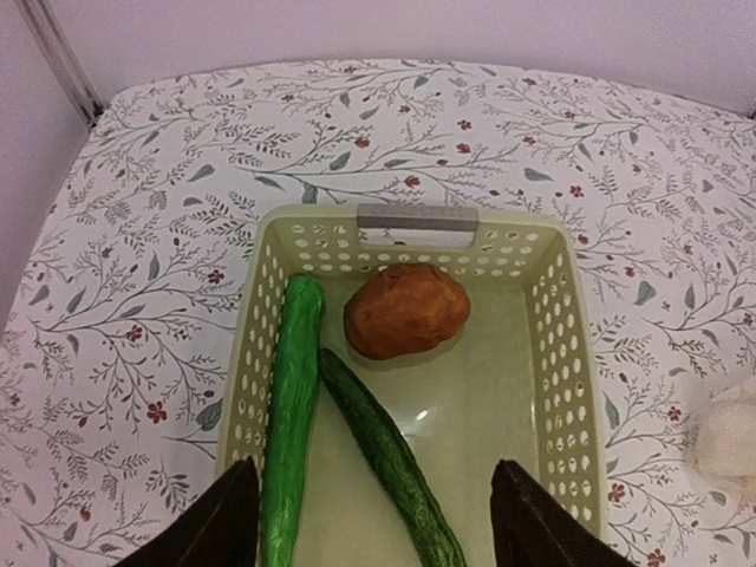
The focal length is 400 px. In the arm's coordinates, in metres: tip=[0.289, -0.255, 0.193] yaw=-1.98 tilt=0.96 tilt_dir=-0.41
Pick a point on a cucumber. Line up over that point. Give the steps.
Cucumber: at (384, 448)
Spot straight below the gripper: (376, 485)
Gap right in the image ≈ 0.004 m
Gap up in the image ≈ 0.024 m
Image right, in the arm's axes = (cos(yaw), sin(yaw)) = (cos(-1.98), sin(-1.98)) = (-0.398, -0.917)
Image up, in the arm's axes = (-sin(yaw), cos(yaw)) = (0.917, -0.398)
Move = gap right × image right + gap up × image up = 0.004 × (-0.398, -0.917) + 0.024 × (0.917, -0.398) = (0.020, -0.013) m
Target = tip + move = (0.289, -0.255) + (0.020, -0.013) = (0.309, -0.268) m
Distance to move = √(0.020² + (-0.013)²) = 0.024 m
Lined up already (within 0.02 m)? 0.024 ≥ 0.02, so no
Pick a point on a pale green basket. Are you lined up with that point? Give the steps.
Pale green basket: at (523, 343)
Spot straight below the gripper: (376, 485)
Gap right in the image ≈ 0.114 m
Gap up in the image ≈ 0.102 m
Image right, in the arm's axes = (cos(yaw), sin(yaw)) = (cos(-1.98), sin(-1.98)) = (-0.398, -0.917)
Image up, in the arm's axes = (-sin(yaw), cos(yaw)) = (0.917, -0.398)
Move = gap right × image right + gap up × image up = 0.114 × (-0.398, -0.917) + 0.102 × (0.917, -0.398) = (0.048, -0.145) m
Target = tip + move = (0.289, -0.255) + (0.048, -0.145) = (0.337, -0.400) m
Distance to move = √(0.048² + (-0.145)²) = 0.153 m
Lined up (within 0.02 m)? 0.153 ≥ 0.02, so no
